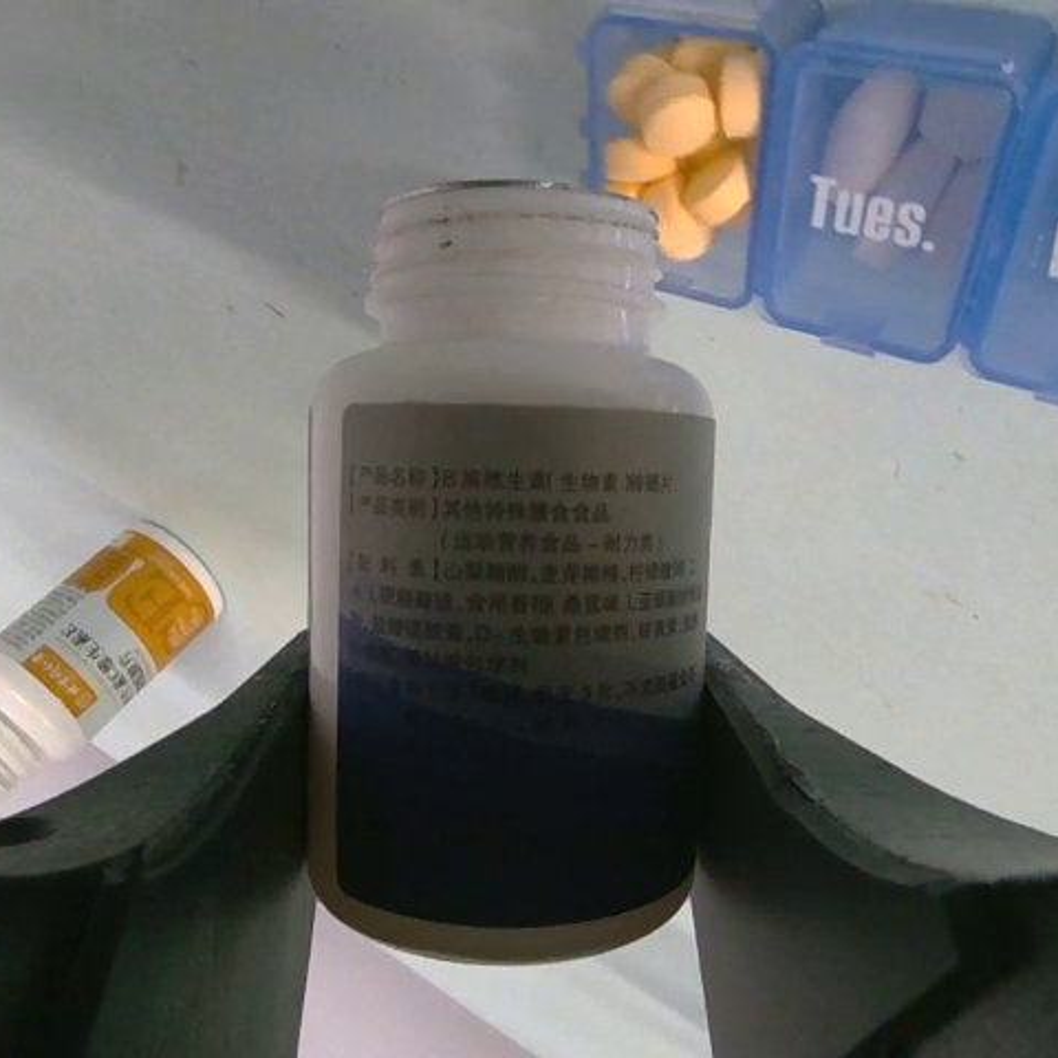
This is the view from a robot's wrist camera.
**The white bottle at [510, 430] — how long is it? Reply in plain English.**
Around 84 millimeters, longest side.

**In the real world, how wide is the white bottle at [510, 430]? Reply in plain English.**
46 millimeters or so.

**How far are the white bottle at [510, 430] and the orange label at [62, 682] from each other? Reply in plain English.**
Around 286 millimeters.

